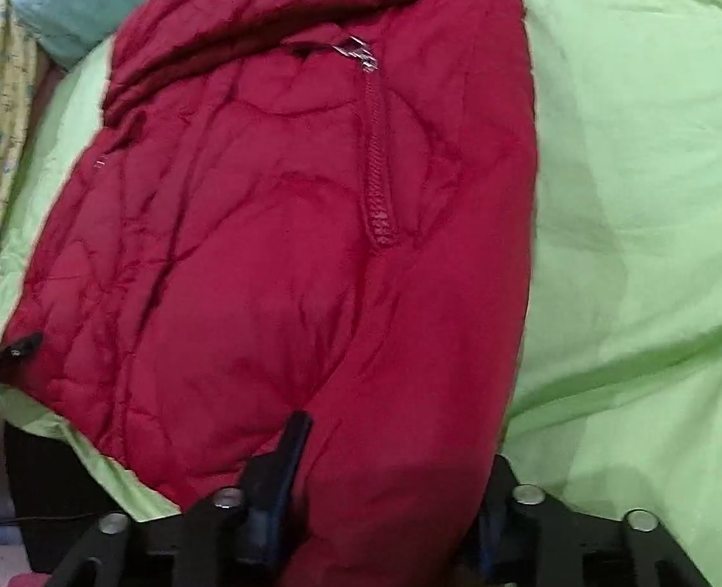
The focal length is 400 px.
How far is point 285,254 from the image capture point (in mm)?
178

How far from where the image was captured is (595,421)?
11.4 cm

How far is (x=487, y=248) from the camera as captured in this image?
0.343 feet

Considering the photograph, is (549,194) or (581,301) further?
(549,194)

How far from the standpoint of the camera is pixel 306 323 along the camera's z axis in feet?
0.528

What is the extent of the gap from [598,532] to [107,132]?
0.519m

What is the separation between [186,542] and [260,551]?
0.015m

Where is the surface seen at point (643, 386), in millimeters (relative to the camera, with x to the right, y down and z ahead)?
(97, 31, 108)

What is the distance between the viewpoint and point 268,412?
158mm

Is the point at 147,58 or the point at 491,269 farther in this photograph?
the point at 147,58

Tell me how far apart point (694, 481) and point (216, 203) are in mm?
265

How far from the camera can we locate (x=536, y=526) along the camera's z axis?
0.208 ft

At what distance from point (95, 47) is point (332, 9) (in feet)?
2.476

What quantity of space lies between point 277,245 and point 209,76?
230mm

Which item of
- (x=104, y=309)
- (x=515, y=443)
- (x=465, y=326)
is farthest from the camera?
(x=104, y=309)

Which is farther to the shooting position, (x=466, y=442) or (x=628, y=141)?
(x=628, y=141)

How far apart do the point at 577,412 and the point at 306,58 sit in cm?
27.5

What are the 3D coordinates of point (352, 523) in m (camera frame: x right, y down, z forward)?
(-0.002, 0.049, 0.074)

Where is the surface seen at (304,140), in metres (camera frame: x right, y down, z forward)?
(-0.031, -0.084, 0.207)

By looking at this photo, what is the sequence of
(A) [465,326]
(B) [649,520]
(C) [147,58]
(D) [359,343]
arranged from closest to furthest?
(B) [649,520], (A) [465,326], (D) [359,343], (C) [147,58]

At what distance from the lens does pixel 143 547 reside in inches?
2.35

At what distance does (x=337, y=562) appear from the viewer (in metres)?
0.070

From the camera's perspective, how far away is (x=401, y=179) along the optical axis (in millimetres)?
169
